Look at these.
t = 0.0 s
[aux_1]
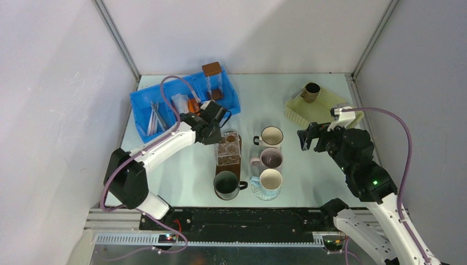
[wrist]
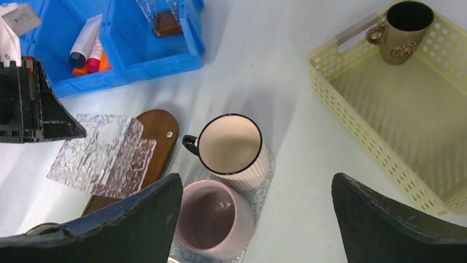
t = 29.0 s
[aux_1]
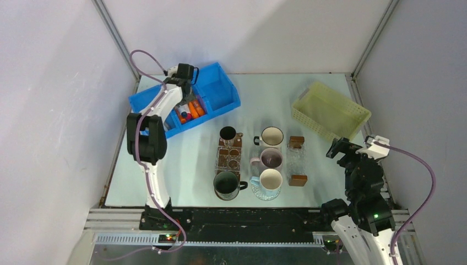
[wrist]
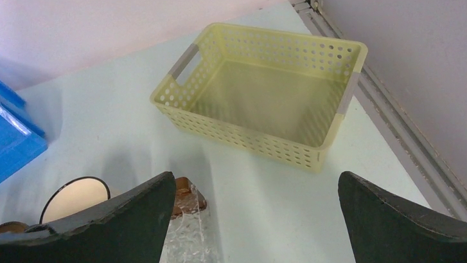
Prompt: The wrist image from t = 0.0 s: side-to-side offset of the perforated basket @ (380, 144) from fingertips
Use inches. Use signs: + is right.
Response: 6.4

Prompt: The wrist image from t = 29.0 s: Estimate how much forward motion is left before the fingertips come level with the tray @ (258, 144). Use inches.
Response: 6.7

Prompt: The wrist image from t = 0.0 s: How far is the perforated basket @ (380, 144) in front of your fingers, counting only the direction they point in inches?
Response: 5.7

